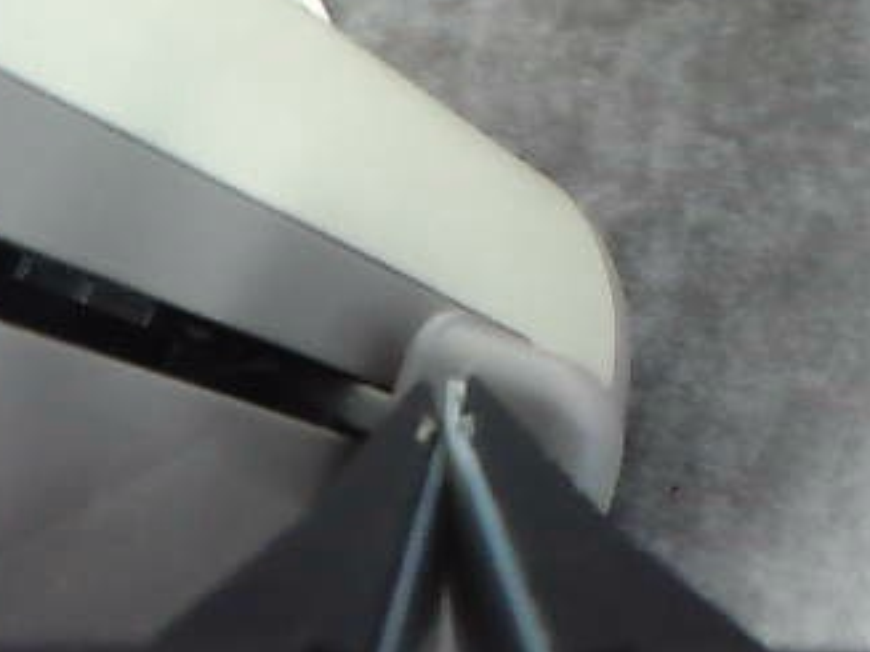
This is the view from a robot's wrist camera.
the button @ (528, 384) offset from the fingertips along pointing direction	1.2in
